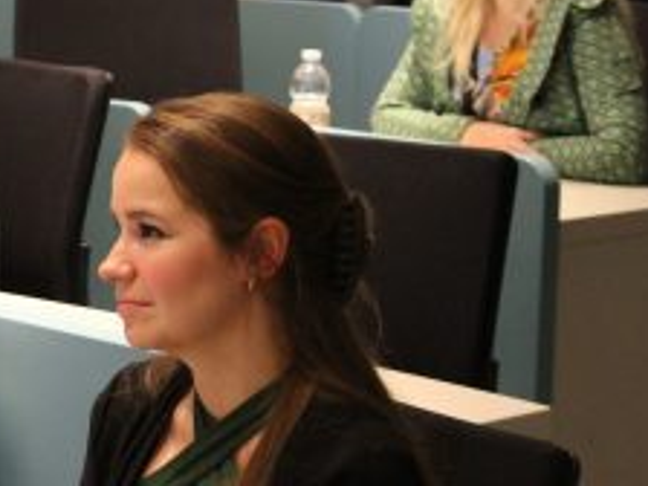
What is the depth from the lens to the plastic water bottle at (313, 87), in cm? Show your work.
Edges: (311, 48), (312, 127)
Real size parallel to the image plane ≈ 15.7 cm
Apparent size = √((312 - 311)² + (127 - 48)²) = 79 px
Focal length ≈ 4100 px
Distance = focal length · real size / apparent size = 4100 · 15.7 / 79 = 814.8 cm
